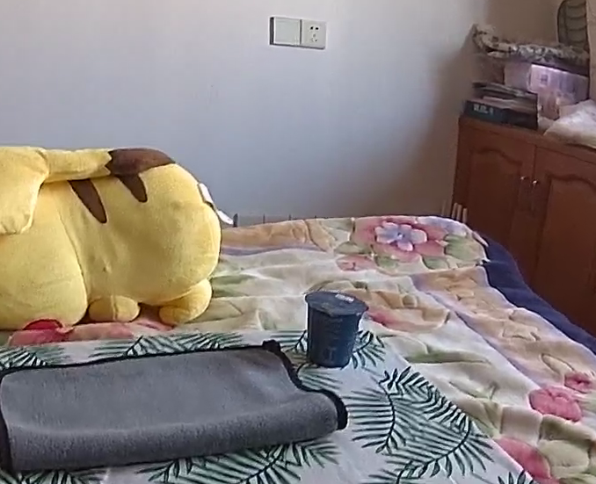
For this image, determine the depth of the bed near 539,344. Use m. Roughly is fine.
~0.9 m
Please estimate how far the grey towel near 165,408 lies from the yellow plush toy near 73,234. Use m. Roughly is fine.
~0.3 m
How far does the grey towel near 165,408 lie from the point of view of this shot, in m? Roughly is fine.
~0.5 m
The spot at pixel 269,78 from the bed near 539,344, distance, in m? Roughly is fine.
~1.2 m
